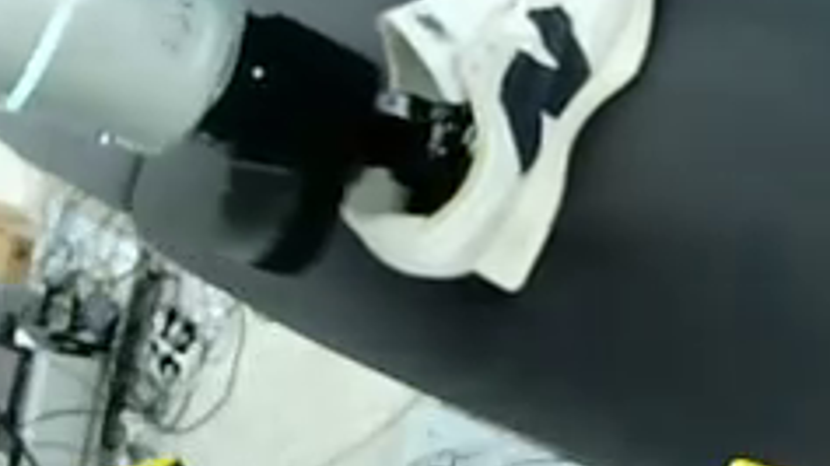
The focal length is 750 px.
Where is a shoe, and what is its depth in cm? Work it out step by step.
Position in the image: (520, 33)
Edge pixels: (392, 10), (590, 116)
Size in the image = √((590 - 392)² + (116 - 10)²) = 225 px
Physical size ≈ 13.5 cm
Depth = focal length · physical size / size in the image = 750 · 13.5 / 225 = 45.0 cm
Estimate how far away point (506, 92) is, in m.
0.41
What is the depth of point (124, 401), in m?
1.97
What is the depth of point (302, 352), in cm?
163.9
